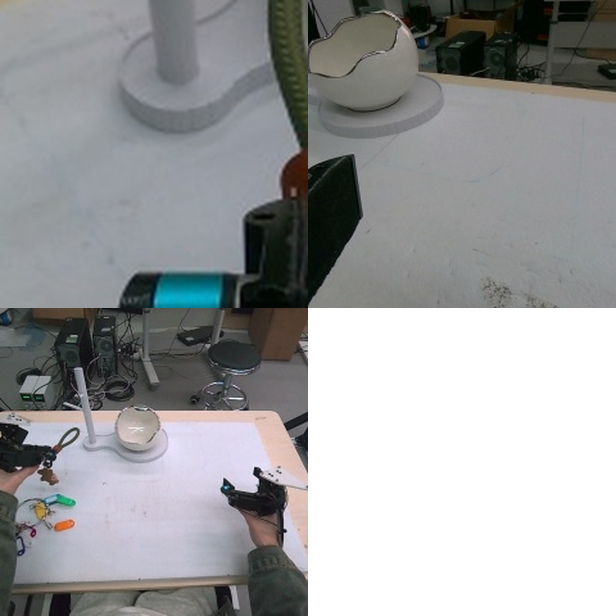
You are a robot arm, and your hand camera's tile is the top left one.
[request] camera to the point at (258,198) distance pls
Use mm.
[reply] 286 mm
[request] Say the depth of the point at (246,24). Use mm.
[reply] 332 mm
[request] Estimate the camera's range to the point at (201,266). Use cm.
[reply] 26.8 cm
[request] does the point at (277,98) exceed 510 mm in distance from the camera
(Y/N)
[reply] N
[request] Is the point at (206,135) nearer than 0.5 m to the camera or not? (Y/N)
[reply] Y
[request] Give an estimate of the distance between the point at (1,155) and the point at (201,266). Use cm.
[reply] 11.0 cm
